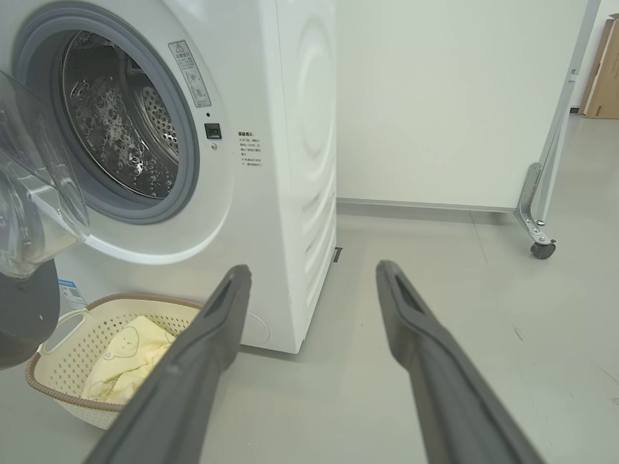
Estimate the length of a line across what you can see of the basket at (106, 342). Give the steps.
Physical size ≈ 22.5 cm
Opposite edges: (60, 403), (144, 295)
Size in pixels = sqrt((144 - 60)^2 + (403 - 295)^2) = 137 px
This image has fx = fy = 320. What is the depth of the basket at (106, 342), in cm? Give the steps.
Distance from the camera = focal length * physical size / size in pixels = 320 * 22.5 / 137 = 52.6 cm
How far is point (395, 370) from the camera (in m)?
0.631
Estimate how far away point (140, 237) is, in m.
0.594
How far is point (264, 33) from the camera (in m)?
0.352
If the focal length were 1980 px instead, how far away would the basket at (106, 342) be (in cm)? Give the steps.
Distance from the camera = focal length * physical size / size in pixels = 1980 * 22.5 / 137 = 325.2 cm
